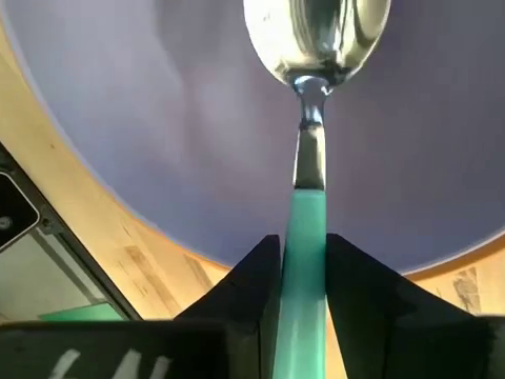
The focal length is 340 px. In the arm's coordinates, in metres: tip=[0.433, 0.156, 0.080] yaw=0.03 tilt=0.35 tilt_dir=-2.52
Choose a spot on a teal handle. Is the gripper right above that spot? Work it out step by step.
Teal handle: pixel (300, 343)
Going straight down, the gripper lands at: (305, 248)
Gap right in the picture ≈ 0.005 m
Gap up in the picture ≈ -0.006 m
Picture right, in the arm's axes = (cos(yaw), sin(yaw)) = (cos(0.03), sin(0.03)) = (1.000, 0.030)
Picture up, in the arm's axes = (-sin(yaw), cos(yaw)) = (-0.030, 1.000)
Move = gap right × picture right + gap up × picture up = 0.005 × (1.000, 0.030) + (-0.006) × (-0.030, 1.000) = (0.005, -0.006) m
New position = tip + move = (0.433, 0.156) + (0.005, -0.006) = (0.438, 0.150) m
Distance to move = √(0.005² + (-0.006)²) = 0.008 m
Lined up (within 0.02 m)? 0.008 < 0.02, so yes
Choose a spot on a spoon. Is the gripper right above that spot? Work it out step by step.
Spoon: pixel (306, 48)
Going straight down, the gripper lands at: (305, 248)
Gap right in the picture ≈ -0.010 m
Gap up in the picture ≈ 0.054 m
Picture right, in the arm's axes = (cos(yaw), sin(yaw)) = (cos(0.03), sin(0.03)) = (1.000, 0.030)
Picture up, in the arm's axes = (-sin(yaw), cos(yaw)) = (-0.030, 1.000)
Move = gap right × picture right + gap up × picture up = -0.010 × (1.000, 0.030) + 0.054 × (-0.030, 1.000) = (-0.012, 0.054) m
New position = tip + move = (0.433, 0.156) + (-0.012, 0.054) = (0.421, 0.210) m
Distance to move = √((-0.012)² + 0.054²) = 0.055 m
Lined up (within 0.02 m)? 0.055 ≥ 0.02, so no
